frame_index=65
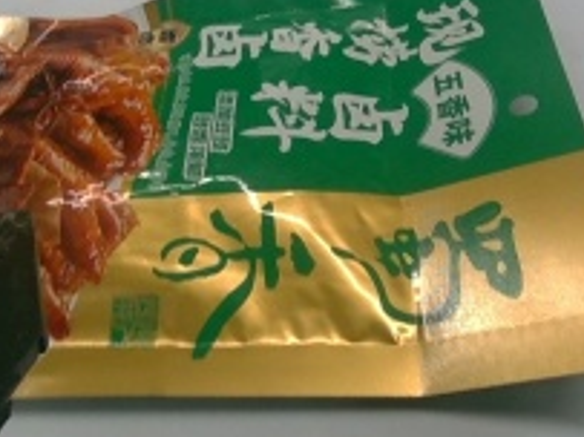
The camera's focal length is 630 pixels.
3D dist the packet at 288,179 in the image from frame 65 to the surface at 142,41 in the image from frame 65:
8.8 cm
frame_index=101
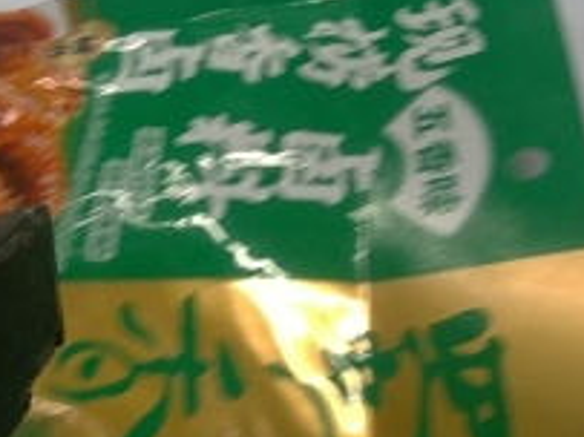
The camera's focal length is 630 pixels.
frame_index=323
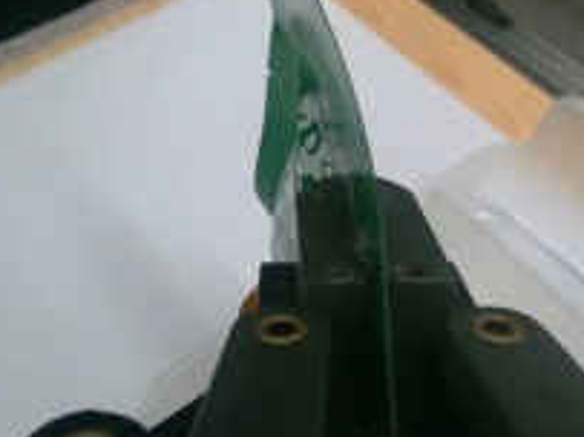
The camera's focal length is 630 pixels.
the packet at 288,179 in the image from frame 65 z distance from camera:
18.8 cm
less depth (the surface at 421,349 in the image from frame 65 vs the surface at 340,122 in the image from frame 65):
the surface at 421,349 in the image from frame 65
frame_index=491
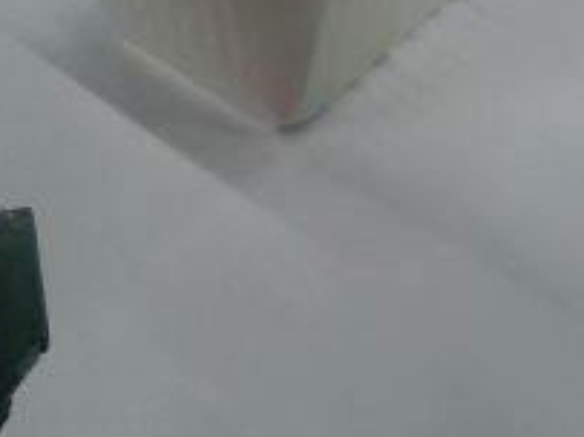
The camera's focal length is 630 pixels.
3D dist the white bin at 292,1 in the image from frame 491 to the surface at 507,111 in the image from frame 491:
13.4 cm
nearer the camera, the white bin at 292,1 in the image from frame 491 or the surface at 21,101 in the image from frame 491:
the white bin at 292,1 in the image from frame 491
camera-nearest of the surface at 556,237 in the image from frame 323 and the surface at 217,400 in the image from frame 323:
the surface at 217,400 in the image from frame 323
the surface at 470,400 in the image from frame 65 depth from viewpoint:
15.9 cm
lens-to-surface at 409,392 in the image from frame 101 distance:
12.9 cm
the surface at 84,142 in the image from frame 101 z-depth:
16.8 cm
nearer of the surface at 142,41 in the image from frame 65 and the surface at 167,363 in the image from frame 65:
the surface at 167,363 in the image from frame 65
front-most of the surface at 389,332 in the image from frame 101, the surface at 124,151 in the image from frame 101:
the surface at 389,332 in the image from frame 101
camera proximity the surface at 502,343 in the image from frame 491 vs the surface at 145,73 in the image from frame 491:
the surface at 502,343 in the image from frame 491
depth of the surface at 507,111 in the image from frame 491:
29.7 cm
